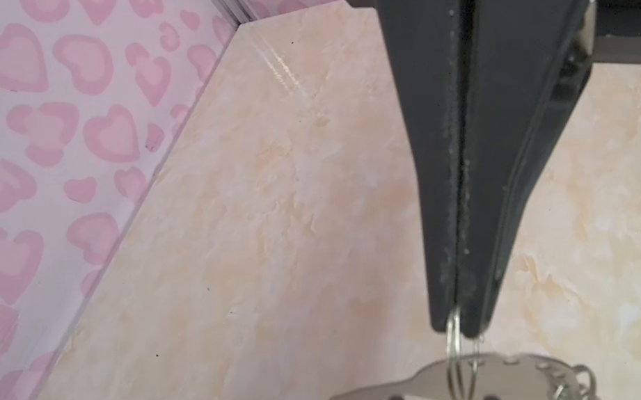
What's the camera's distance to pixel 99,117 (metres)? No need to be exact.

0.68 m

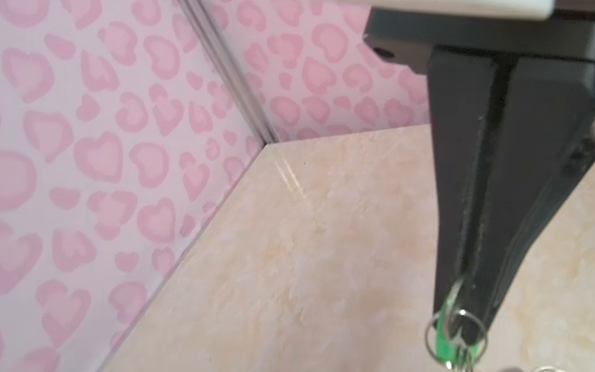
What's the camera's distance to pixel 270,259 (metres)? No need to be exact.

0.63 m

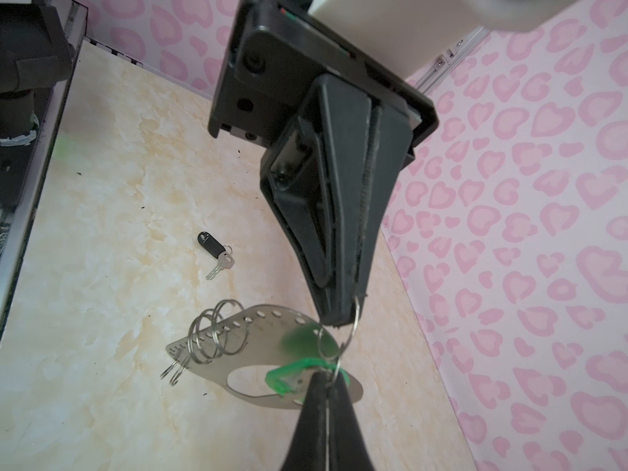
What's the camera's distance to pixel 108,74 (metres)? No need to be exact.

0.46 m

